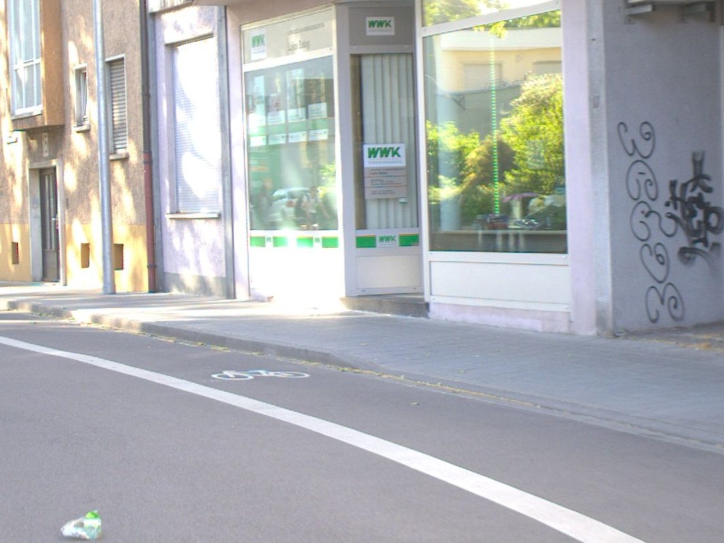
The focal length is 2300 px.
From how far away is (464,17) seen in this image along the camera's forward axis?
22721 mm

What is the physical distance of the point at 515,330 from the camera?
66.9 feet

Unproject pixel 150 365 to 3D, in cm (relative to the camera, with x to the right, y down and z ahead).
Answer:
(-173, 77, 1891)

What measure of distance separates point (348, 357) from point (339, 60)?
721 centimetres

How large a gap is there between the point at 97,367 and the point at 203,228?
12588 millimetres

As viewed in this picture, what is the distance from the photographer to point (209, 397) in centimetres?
1610

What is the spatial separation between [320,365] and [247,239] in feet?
34.5

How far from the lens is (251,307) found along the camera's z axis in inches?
990

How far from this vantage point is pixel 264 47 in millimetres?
28503

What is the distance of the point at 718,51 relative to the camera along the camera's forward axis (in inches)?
780

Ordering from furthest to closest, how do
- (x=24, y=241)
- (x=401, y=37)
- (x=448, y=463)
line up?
(x=24, y=241)
(x=401, y=37)
(x=448, y=463)

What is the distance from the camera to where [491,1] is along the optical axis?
22.1 m

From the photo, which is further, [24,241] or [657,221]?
[24,241]

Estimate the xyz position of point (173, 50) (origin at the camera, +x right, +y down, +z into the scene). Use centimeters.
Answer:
(-264, -307, 3206)

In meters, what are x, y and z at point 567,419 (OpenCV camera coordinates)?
(1.28, 0.92, 14.50)

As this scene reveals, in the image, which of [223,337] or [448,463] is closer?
[448,463]

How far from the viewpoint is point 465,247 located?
75.1 ft

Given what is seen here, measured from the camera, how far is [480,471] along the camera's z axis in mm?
11912

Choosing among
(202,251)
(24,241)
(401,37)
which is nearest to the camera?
(401,37)

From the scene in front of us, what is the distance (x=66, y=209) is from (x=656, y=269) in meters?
20.7

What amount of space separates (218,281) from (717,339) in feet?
44.1

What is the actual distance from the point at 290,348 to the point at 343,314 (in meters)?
2.37

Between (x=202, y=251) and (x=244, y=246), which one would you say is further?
(x=202, y=251)
